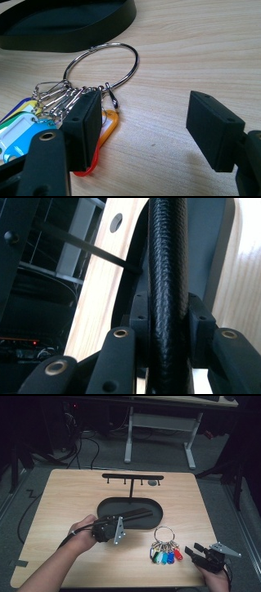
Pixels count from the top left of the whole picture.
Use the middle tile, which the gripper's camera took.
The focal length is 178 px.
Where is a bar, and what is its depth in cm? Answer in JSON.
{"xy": [169, 259], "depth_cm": 9.2}
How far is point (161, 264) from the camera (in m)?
0.092
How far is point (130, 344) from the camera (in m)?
0.067
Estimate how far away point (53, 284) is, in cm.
162.7
